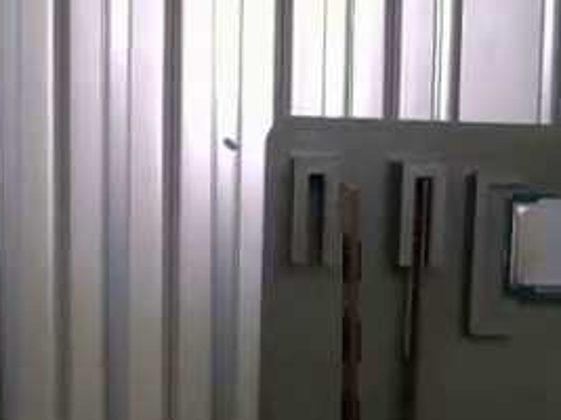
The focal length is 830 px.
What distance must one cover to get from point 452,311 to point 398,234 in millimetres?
35

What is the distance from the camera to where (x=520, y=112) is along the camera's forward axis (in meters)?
0.301

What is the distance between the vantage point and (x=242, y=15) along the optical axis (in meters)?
0.298

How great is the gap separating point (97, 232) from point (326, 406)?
0.342 ft

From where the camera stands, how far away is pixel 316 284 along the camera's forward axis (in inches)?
11.76

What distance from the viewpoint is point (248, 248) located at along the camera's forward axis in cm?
30.1

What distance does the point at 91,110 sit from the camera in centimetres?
29.8

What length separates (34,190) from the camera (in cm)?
29.9

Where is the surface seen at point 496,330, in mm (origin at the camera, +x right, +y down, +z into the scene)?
(77, 43, 293)

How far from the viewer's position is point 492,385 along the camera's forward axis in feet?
0.994

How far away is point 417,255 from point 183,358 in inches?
3.66

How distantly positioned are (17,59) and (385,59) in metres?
0.132

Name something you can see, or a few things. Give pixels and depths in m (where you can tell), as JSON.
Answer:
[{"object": "ram", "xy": [347, 341]}, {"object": "processor chip", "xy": [555, 250], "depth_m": 0.289}]

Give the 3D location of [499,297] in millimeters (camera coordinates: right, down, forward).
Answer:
(77, 31, 293)

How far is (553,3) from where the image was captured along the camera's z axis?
11.92 inches
